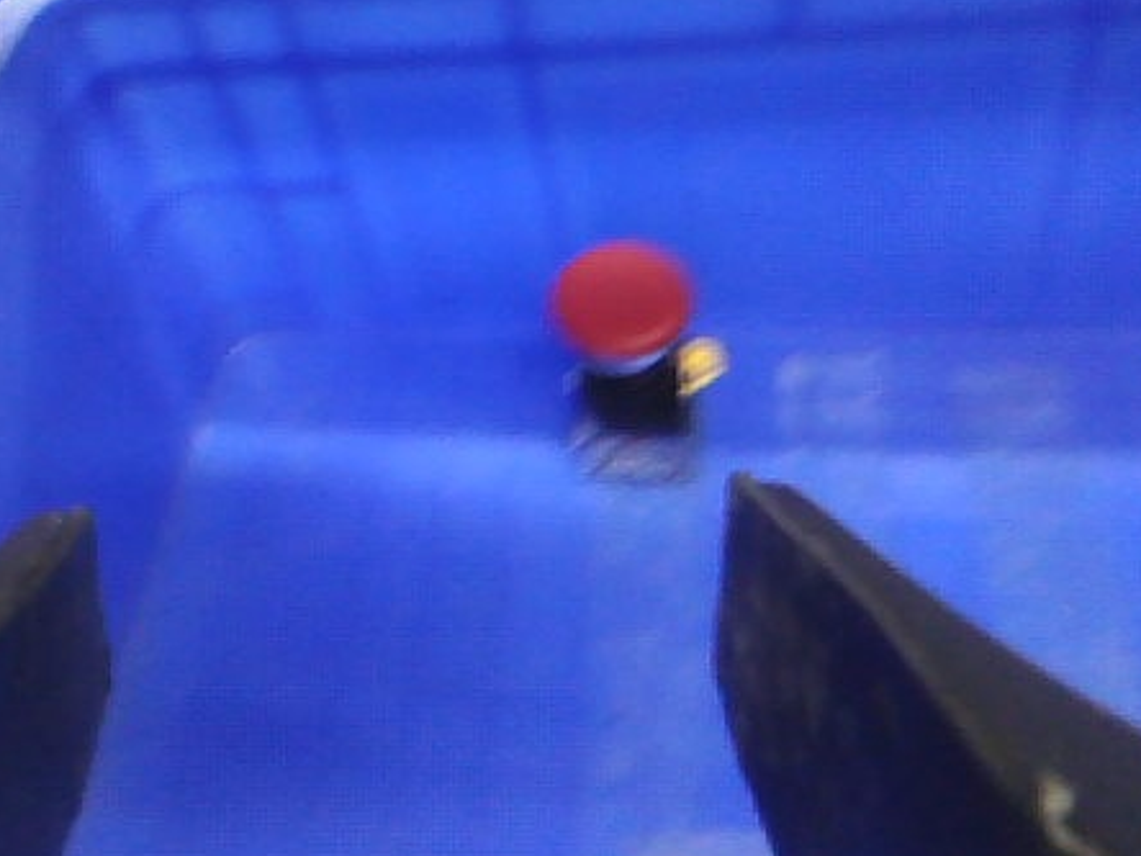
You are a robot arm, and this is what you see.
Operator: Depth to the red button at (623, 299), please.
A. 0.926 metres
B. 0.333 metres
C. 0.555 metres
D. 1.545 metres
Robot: B. 0.333 metres
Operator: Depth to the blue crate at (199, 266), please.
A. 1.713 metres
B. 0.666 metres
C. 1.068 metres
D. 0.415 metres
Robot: D. 0.415 metres
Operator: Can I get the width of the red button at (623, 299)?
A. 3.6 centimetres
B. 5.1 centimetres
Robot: A. 3.6 centimetres
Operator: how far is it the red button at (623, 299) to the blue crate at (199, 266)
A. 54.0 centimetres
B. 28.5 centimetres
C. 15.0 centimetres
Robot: C. 15.0 centimetres
